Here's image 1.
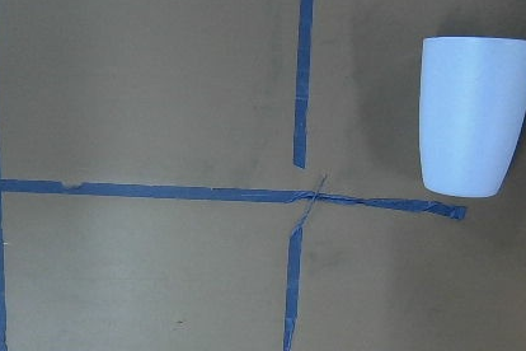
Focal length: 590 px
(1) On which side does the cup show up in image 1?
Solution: right
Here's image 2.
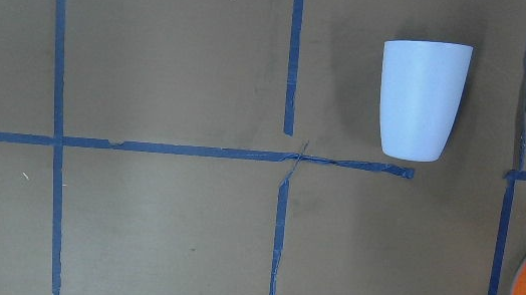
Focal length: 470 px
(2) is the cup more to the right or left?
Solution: right
